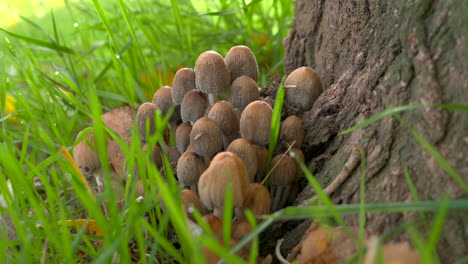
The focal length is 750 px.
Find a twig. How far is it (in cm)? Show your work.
Location: (340, 175)
Edge pixels: (305, 205), (361, 148)
Size in the image = √((361 - 305)² + (205 - 148)²) = 80 px
Actual size ≈ 3.8 cm
Depth = focal length · actual size / size in the image = 750 · 3.8 / 80 = 35.6 cm
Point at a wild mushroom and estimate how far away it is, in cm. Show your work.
Location: (220, 180)
Edge pixels: (216, 215), (230, 153)
Size in the image = √((230 - 216)² + (215 - 153)²) = 64 px
Actual size ≈ 2.9 cm
Depth = focal length · actual size / size in the image = 750 · 2.9 / 64 = 34.0 cm
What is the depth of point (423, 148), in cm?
32.7
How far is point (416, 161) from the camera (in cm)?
33.0
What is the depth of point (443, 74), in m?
0.33
